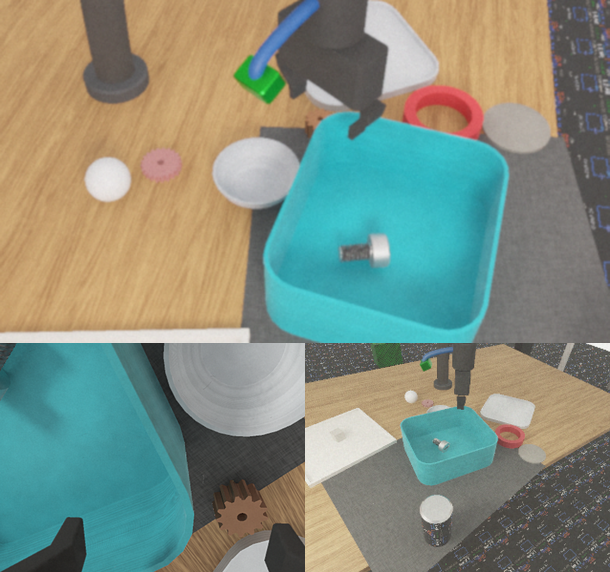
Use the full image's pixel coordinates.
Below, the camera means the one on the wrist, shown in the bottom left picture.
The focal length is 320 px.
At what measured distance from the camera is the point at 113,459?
0.828 ft

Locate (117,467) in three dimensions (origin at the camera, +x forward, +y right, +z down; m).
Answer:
(0.256, -0.029, 0.008)

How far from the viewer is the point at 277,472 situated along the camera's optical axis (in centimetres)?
25.7

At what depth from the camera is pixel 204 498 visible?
0.888 feet

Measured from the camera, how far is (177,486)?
15.9cm

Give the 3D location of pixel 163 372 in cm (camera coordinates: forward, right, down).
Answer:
(22.2, 0.8, -6.0)

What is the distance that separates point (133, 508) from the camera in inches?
9.76

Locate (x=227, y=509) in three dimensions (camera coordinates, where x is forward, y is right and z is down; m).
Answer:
(0.246, 0.058, 0.040)

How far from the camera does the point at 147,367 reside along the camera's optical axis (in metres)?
0.20

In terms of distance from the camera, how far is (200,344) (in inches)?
8.20

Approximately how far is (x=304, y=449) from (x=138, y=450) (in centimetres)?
12.9

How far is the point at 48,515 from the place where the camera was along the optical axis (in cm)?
28.1

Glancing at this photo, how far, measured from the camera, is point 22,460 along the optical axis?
0.838 feet
